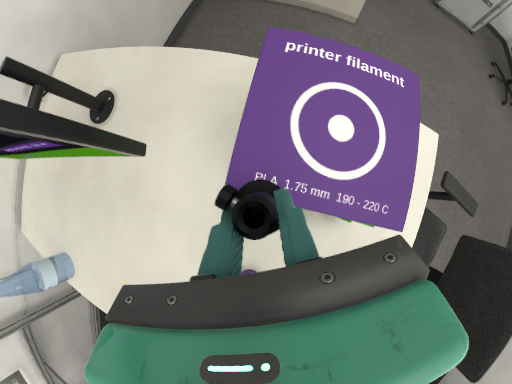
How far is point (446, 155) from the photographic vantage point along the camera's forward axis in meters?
1.053

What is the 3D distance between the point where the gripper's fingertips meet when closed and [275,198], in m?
0.021

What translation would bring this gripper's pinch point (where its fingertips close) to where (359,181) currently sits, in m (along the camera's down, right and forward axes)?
(-0.022, 0.106, 0.049)

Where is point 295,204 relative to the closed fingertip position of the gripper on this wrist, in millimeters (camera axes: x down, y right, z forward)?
(2, 38, 55)

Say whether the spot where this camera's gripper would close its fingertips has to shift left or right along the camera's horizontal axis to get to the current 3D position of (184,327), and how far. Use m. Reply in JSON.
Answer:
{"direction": "left", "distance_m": 0.023}

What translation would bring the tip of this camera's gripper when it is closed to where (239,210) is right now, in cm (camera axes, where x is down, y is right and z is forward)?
(-0.1, -1.1, -3.8)

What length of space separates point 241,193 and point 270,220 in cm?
5.4

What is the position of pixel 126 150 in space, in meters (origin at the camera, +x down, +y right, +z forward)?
(-0.057, -0.178, 0.246)

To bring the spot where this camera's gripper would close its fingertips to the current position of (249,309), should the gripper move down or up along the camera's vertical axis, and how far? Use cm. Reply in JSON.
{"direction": "down", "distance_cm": 2.2}

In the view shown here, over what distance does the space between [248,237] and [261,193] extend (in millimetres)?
33

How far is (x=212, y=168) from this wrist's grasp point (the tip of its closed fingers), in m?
0.286

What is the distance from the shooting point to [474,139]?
39.87 inches

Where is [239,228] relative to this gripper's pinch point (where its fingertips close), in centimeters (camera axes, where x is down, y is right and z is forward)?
(0.9, -1.1, -3.8)

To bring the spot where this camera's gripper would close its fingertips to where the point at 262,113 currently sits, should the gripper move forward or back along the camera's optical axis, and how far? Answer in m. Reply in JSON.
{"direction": "forward", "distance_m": 0.055}

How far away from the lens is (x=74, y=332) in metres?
0.884

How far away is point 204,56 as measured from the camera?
413mm

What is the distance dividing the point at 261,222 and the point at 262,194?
1.8cm

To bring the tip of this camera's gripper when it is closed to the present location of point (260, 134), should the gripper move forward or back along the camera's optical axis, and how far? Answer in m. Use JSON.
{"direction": "forward", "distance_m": 0.056}

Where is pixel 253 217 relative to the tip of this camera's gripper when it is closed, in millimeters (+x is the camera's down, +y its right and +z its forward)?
(7, -4, -5)

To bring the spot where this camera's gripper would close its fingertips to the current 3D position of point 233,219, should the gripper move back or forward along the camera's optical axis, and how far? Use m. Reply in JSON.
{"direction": "back", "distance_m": 0.037}
